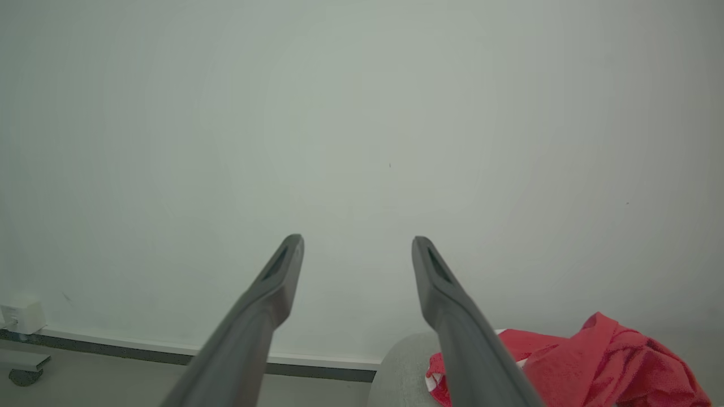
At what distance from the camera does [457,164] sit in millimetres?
599

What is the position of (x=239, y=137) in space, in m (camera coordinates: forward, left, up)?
(0.612, 0.271, 0.197)

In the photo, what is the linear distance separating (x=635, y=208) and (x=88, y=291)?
139.9 cm

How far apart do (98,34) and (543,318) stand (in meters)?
1.230

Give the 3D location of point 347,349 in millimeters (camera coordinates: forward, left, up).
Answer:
(744, 38, -336)

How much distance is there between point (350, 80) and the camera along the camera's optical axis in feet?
1.863

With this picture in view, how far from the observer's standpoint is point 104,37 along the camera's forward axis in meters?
0.566

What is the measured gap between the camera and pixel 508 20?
1.698ft

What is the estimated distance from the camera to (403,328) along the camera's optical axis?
71.7 cm

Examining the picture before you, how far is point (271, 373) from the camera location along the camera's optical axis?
2.541 feet

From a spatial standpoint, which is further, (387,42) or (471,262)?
(471,262)

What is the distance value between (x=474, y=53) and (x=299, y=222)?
0.514m

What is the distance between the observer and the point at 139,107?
605mm

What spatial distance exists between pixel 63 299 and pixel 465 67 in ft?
3.963

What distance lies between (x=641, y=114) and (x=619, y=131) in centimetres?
5.4

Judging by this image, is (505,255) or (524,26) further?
(505,255)

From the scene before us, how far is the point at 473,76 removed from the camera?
550 millimetres

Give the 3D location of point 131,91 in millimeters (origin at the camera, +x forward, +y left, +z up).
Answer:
(596, 513, 302)

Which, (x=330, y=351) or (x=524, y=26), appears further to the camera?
(x=330, y=351)

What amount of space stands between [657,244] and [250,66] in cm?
99.6

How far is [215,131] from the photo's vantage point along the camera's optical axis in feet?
2.005
